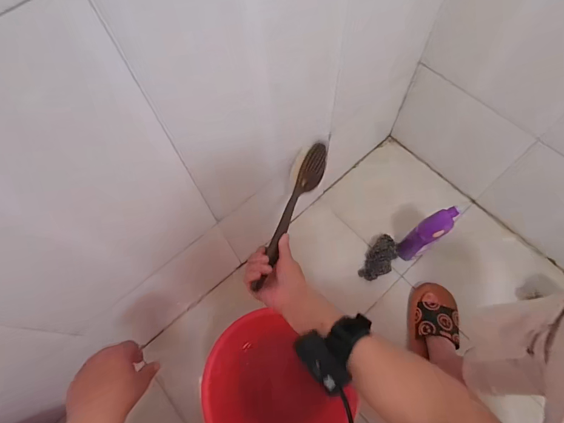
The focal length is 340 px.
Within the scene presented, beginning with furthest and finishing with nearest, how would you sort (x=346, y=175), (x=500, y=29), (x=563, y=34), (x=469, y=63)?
(x=346, y=175), (x=469, y=63), (x=500, y=29), (x=563, y=34)

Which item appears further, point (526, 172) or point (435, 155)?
point (435, 155)

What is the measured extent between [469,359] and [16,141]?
74.1 cm

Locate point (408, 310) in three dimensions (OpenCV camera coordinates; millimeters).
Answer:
(302, 237, 813)

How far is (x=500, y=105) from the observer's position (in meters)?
0.714

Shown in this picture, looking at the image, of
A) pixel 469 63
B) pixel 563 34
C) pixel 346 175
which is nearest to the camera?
pixel 563 34

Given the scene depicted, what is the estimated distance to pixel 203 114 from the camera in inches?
16.68

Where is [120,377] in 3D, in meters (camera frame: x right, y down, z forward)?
(-0.168, 0.173, 0.353)

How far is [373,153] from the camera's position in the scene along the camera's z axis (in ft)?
3.309

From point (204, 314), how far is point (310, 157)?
0.448m

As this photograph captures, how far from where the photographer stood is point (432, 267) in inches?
34.18

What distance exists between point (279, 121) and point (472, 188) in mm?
608

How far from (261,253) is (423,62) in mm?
604

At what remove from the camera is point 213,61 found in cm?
39.2

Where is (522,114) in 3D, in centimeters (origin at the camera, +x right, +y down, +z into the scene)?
(48.7, -19.6, 69.0)

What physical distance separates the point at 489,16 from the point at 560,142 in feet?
0.920

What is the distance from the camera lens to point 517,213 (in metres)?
0.818

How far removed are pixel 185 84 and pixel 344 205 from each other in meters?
0.653

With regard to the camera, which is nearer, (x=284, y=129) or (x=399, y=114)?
(x=284, y=129)

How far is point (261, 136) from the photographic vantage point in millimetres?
566

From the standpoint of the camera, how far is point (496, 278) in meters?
0.831

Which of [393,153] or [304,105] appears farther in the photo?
[393,153]

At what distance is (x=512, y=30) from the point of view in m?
0.617
